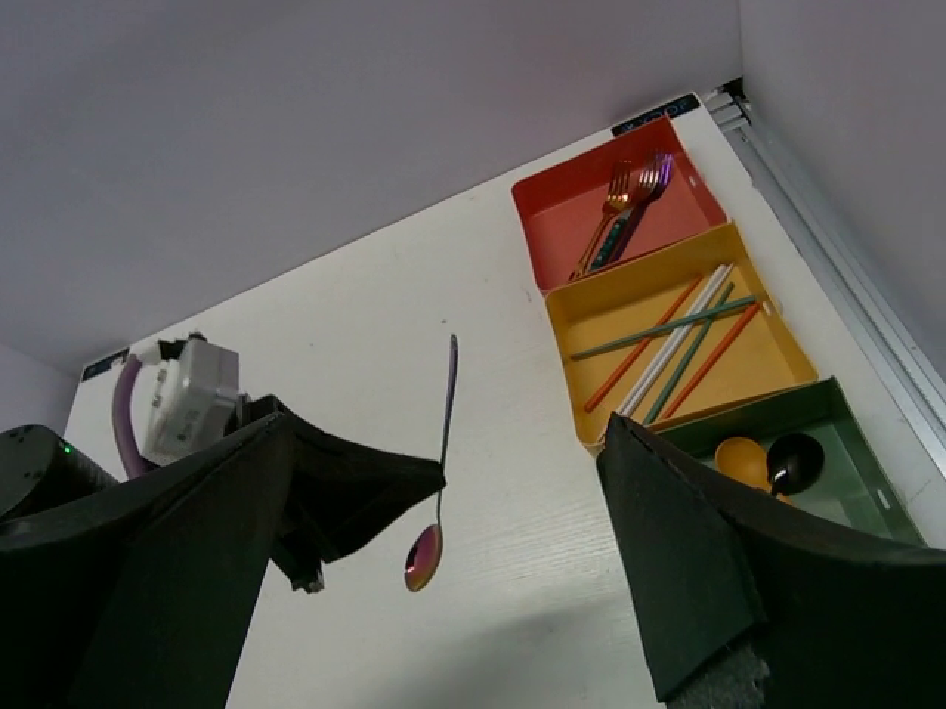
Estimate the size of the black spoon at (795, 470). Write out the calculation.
Actual span: about 5.1 cm
Endpoints: (793, 433), (797, 492)
Span in pixels = sqrt((797 - 793)^2 + (492 - 433)^2) = 59 px
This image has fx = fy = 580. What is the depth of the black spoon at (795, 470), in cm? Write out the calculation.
Depth = focal length * actual span / span in pixels = 580 * 5.1 / 59 = 50.1 cm
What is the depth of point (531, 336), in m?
0.662
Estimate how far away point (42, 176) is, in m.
0.737
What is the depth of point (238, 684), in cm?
59.9
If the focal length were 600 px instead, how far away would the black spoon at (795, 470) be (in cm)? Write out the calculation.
Depth = focal length * actual span / span in pixels = 600 * 5.1 / 59 = 51.9 cm
